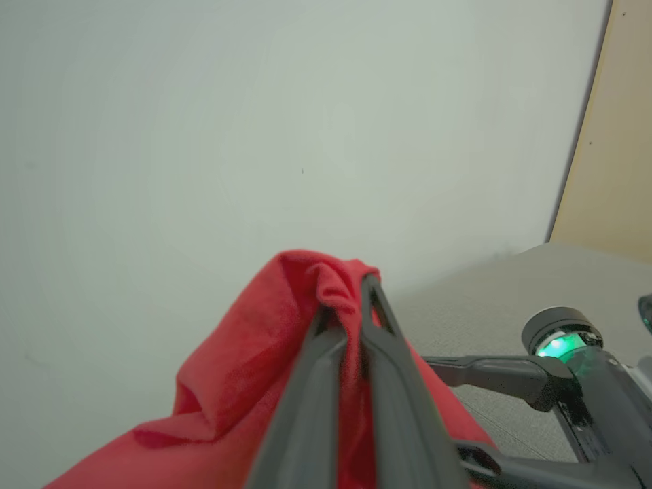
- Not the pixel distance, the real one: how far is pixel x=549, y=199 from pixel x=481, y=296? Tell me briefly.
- ~104.2 cm
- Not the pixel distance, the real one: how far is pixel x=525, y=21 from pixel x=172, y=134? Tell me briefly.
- ~100.5 cm
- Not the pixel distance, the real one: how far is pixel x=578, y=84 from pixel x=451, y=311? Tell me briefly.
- ~128.9 cm
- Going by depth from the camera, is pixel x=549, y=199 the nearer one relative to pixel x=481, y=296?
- no
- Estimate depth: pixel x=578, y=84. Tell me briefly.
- 128.7 cm, roughly.
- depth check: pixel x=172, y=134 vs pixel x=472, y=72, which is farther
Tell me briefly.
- Farther: pixel x=472, y=72
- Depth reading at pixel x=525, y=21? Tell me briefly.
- Depth: 90.0 cm.
